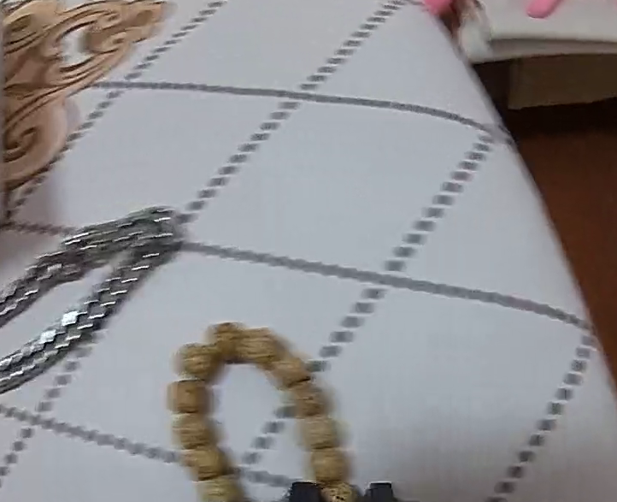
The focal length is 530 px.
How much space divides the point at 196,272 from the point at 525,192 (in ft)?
0.32

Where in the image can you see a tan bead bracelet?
(250,410)

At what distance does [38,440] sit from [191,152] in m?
0.09

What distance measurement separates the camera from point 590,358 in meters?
0.12

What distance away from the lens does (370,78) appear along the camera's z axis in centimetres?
16.3

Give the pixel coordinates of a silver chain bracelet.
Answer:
(71,307)

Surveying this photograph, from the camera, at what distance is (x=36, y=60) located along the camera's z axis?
18.3 centimetres

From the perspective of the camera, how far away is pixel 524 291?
0.434 feet

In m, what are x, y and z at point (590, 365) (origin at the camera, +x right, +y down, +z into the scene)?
(0.075, 0.028, 0.123)

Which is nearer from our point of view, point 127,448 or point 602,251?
point 127,448

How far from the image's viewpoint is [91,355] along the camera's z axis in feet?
0.44

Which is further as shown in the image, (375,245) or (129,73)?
(129,73)

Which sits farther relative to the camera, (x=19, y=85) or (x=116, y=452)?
(x=19, y=85)

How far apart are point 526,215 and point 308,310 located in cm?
6.8

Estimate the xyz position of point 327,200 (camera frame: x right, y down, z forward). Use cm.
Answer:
(0.5, -1.4, 14.6)

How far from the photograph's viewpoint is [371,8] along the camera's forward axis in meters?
0.18

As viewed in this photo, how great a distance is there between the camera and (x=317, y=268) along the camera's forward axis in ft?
0.45

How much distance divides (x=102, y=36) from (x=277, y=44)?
7.0cm

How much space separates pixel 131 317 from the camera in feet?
0.45
